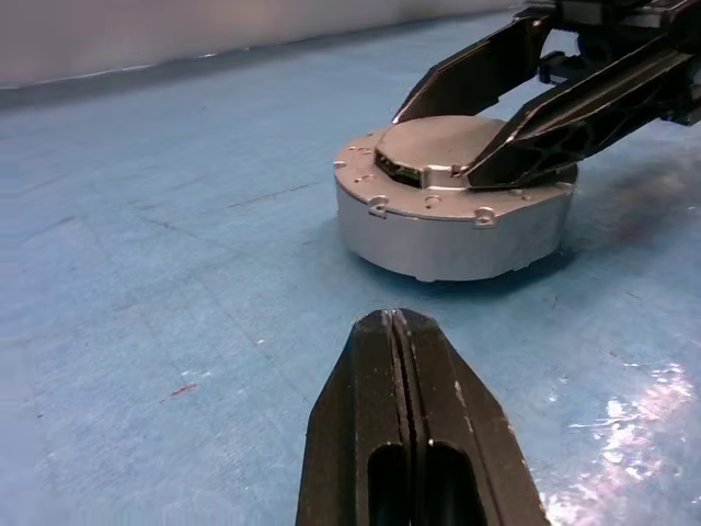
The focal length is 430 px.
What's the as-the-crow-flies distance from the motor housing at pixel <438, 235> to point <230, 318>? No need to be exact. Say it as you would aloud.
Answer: Eight centimetres
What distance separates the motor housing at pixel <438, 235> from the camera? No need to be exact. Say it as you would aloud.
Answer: Fourteen centimetres
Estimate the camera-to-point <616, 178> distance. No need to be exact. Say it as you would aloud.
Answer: Twenty-four centimetres
